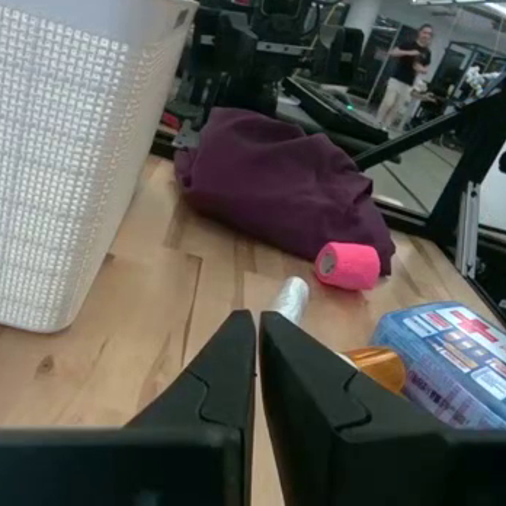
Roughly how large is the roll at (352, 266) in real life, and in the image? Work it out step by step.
Actual size ≈ 6.7 cm
Edge pixels: (316, 266), (380, 266)
Apparent size = 380 - 316 = 64 px
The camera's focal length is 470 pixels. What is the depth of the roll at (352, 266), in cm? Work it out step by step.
Distance from the camera = focal length × actual size / apparent size = 470 × 6.7 / 64 = 49.2 cm
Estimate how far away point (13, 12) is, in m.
0.204
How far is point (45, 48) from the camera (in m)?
0.212
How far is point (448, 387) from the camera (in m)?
0.341
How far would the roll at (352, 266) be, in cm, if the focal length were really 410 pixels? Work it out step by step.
Distance from the camera = focal length × actual size / apparent size = 410 × 6.7 / 64 = 42.9 cm
